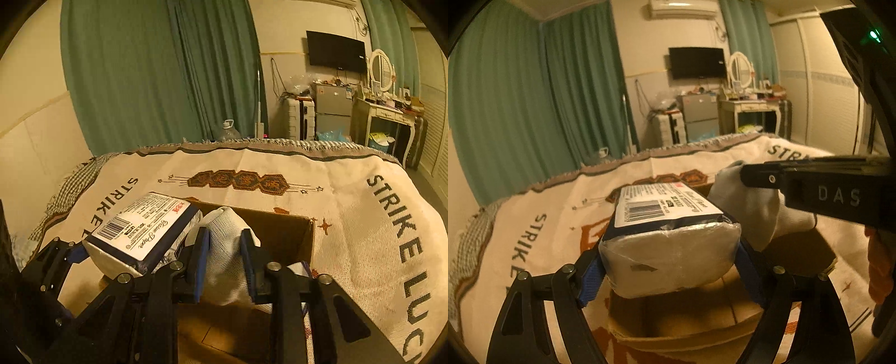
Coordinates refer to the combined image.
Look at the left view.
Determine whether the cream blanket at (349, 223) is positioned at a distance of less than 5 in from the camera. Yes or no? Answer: No
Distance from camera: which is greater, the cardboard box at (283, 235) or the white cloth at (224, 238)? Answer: That would be the cardboard box.
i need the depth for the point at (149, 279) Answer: About 70 mm from the camera.
